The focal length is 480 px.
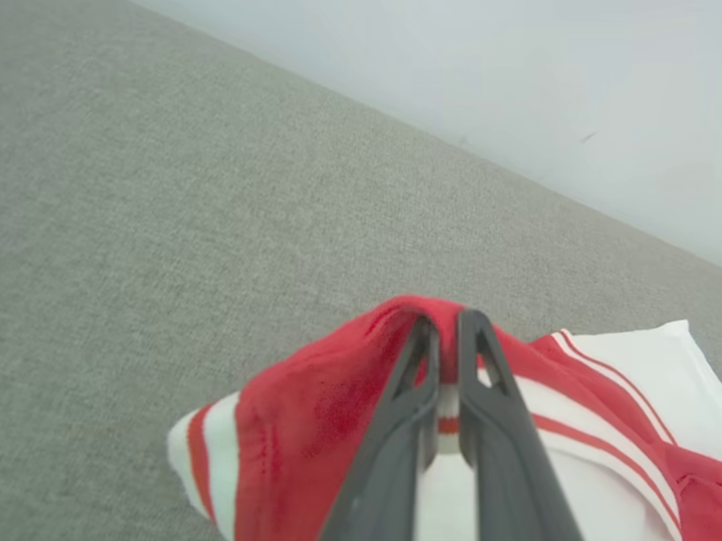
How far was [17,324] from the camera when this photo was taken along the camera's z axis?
0.590 feet

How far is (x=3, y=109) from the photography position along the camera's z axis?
0.243 metres

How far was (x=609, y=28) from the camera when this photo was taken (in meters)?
0.438

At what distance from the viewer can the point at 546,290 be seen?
0.283 meters

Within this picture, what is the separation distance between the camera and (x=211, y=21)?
51.3cm

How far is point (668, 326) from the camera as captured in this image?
0.979 feet

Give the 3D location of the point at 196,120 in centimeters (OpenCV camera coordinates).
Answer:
(-8.6, -7.9, 28.1)

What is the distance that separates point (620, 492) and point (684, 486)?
0.051m

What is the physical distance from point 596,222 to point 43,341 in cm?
37.2

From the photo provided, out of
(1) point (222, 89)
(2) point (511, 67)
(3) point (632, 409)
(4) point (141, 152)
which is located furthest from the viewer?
(2) point (511, 67)

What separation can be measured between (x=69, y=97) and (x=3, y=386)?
0.515 feet

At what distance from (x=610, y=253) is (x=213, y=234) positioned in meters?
0.285

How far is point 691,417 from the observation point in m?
0.243

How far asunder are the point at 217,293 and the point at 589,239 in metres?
0.275

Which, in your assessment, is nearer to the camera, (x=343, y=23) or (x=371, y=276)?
(x=371, y=276)

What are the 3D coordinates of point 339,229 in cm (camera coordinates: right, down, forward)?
(-1.0, -2.1, 25.7)

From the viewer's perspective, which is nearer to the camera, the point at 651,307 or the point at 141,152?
the point at 141,152

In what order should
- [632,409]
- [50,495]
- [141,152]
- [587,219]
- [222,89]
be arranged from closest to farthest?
[50,495]
[632,409]
[141,152]
[222,89]
[587,219]

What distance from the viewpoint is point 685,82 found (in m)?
0.449

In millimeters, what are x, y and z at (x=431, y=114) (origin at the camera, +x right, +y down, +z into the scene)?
(77, -169, 530)

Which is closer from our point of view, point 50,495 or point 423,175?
point 50,495

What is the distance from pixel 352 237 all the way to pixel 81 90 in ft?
0.500

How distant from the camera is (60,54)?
28.4cm
